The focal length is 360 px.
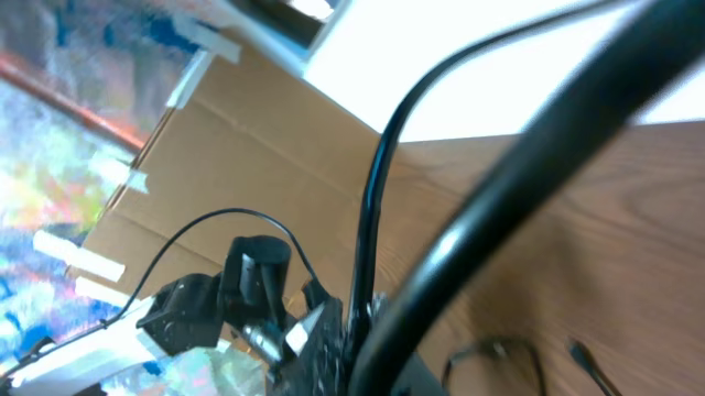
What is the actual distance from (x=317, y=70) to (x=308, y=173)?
0.996 feet

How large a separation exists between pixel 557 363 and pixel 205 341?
376 mm

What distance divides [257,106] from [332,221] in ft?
1.382

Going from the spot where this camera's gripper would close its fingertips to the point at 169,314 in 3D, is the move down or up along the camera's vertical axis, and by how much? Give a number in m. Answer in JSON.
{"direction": "down", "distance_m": 0.092}

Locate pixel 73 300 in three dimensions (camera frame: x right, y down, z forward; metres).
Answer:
(-0.760, 0.288, 0.975)

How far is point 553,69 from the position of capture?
1.422 feet

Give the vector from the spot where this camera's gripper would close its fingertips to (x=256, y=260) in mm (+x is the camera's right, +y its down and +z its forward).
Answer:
(-100, 34, 291)

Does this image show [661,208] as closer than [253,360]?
Yes

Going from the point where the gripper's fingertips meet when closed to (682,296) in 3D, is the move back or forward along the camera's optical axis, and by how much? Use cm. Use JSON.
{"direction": "forward", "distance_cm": 21.3}

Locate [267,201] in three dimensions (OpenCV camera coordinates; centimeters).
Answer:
(-24.9, 1.6, 108.6)

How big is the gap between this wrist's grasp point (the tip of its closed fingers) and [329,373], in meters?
0.037

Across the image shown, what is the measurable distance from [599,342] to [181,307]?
1.409 ft

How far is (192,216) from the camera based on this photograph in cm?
103.0

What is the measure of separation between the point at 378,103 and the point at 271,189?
1.341 ft

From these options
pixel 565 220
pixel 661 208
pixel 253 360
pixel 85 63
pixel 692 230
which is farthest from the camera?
pixel 253 360

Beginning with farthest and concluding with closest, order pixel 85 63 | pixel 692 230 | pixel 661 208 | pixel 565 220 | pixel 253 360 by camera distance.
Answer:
pixel 253 360 > pixel 85 63 > pixel 565 220 > pixel 661 208 > pixel 692 230

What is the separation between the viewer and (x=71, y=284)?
96.8 centimetres

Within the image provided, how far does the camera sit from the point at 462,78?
57.9cm

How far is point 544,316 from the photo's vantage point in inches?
15.88

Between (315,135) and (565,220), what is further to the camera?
(315,135)

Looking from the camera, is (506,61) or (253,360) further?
(253,360)

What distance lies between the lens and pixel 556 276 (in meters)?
0.417

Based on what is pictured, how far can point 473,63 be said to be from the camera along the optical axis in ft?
1.723

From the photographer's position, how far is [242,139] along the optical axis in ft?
3.423

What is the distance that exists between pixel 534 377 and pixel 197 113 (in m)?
0.980

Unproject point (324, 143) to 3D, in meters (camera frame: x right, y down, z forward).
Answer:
(-0.077, -0.165, 1.117)

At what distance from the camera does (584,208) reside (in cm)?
43.3
